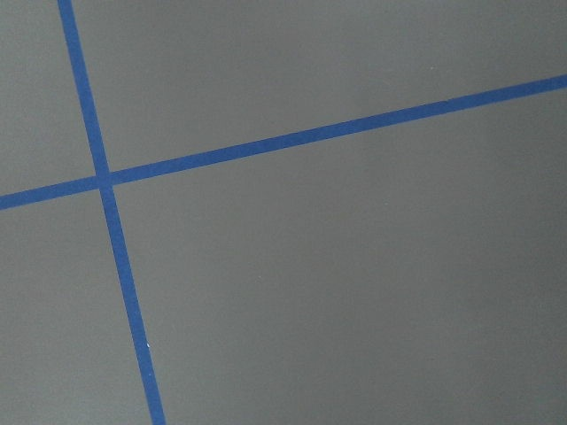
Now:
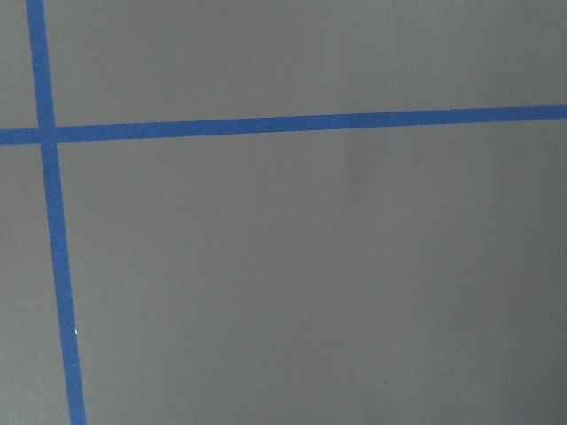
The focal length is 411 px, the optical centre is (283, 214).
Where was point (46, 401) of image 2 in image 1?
[130, 410]
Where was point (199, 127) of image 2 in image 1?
[228, 153]
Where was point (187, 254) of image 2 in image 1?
[233, 264]
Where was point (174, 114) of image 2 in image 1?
[205, 146]
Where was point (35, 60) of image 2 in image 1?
[87, 121]
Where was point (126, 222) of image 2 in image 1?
[177, 244]
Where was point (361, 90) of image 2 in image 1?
[363, 97]
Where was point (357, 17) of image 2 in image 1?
[349, 35]
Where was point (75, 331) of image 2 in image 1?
[147, 345]
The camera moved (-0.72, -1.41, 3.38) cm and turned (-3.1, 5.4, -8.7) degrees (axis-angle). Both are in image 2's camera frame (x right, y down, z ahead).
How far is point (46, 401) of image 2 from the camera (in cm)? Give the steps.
Same point in image 1: (130, 410)
Lens distortion: small
Without the rotation = (130, 410) rotated by (3.1, -5.4, 8.7) degrees = (61, 363)
Disparity in y = 363 - 401 = -38 px
Pixels from centre = 363 - 214 = 149 px
Depth = (focal length · move down - pixels from centre · move ahead) / disparity = (411 · (-1.41) - 149 · 3.38) / (-38) = (-579.51 - 503.62) / (-38) = -1083.13 / (-38) = 28.5 cm
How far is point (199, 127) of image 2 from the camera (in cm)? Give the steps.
Same point in image 1: (228, 153)
Lens distortion: small
Without the rotation = (228, 153) rotated by (3.1, -5.4, 8.7) degrees = (199, 118)
Disparity in y = 118 - 127 = -9 px, too small to triangulate
Depth ≈ 27.3 cm
